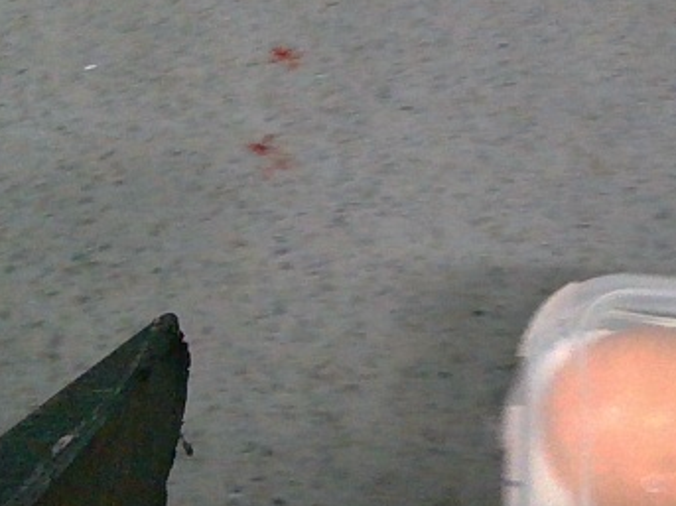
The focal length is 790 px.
How far up or down in the gripper frame must the TCP shift to be aligned with the egg at column 645, row 410? A rough figure will do.
Answer:
Down 0.04m
